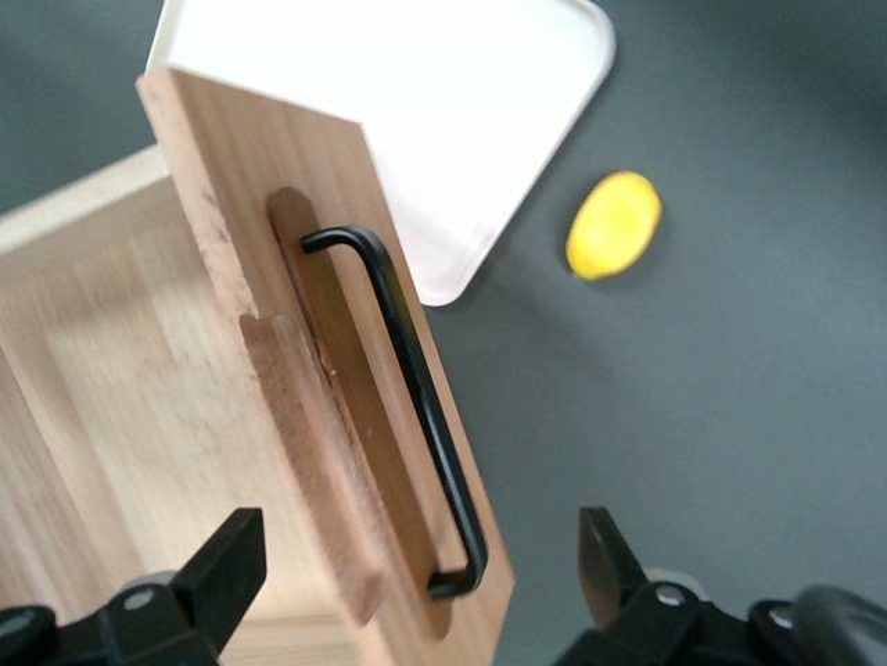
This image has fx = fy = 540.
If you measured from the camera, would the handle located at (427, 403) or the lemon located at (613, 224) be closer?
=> The handle
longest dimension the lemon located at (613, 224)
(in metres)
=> 0.086m
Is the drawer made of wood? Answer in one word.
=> Yes
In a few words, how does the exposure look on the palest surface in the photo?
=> Very bright, nearly washed out
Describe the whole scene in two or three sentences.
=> An open wooden drawer with a black bar handle fills the left side of the view, with a white tray partly visible behind it. A yellow lemon-like object rests on a plain grey surface to the right. Two black gripper fingers reach in from the bottom edge.
